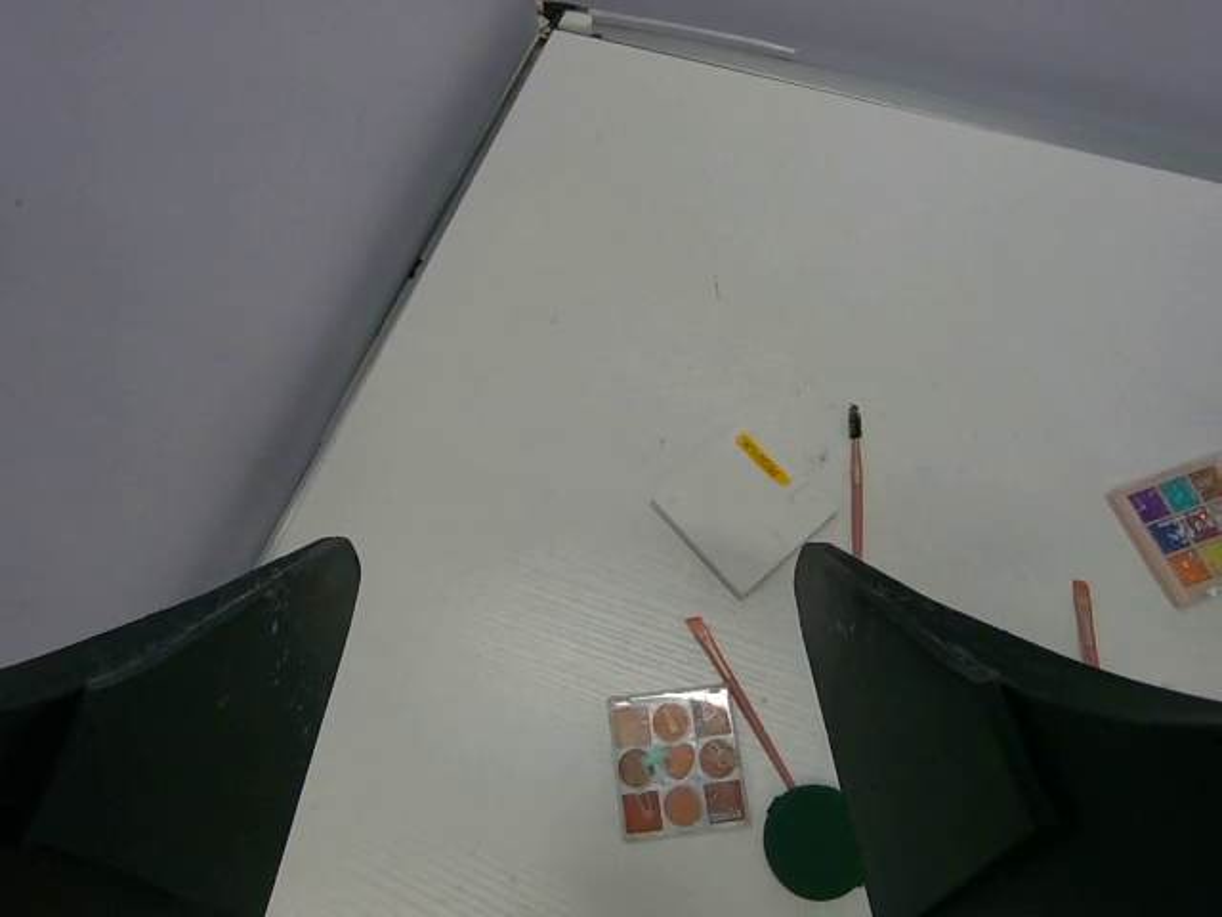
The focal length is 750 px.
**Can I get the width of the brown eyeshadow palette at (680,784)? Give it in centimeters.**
6.3 centimeters

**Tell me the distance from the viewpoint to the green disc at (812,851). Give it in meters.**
0.363 meters

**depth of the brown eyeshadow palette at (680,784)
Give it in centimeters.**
37.8 centimeters

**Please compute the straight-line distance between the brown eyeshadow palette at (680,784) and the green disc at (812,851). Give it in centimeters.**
7.1 centimeters

